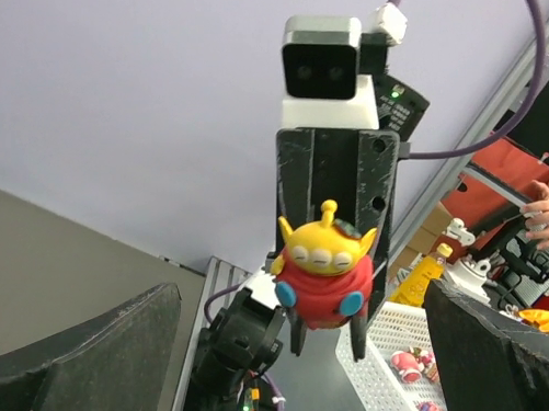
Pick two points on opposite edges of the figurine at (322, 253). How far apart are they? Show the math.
Physical size ≈ 5.2 cm
Endpoints: (317, 328), (327, 200)
Size in pixels = √((327 - 317)² + (328 - 200)²) = 128 px
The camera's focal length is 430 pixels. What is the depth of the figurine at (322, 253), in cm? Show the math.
Distance from the camera = focal length · physical size / size in pixels = 430 · 5.2 / 128 = 17.5 cm
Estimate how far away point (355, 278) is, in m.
0.166
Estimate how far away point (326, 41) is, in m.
0.222
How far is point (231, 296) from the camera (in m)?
0.773
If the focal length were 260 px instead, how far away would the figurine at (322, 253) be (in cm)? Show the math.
Distance from the camera = focal length · physical size / size in pixels = 260 · 5.2 / 128 = 10.6 cm
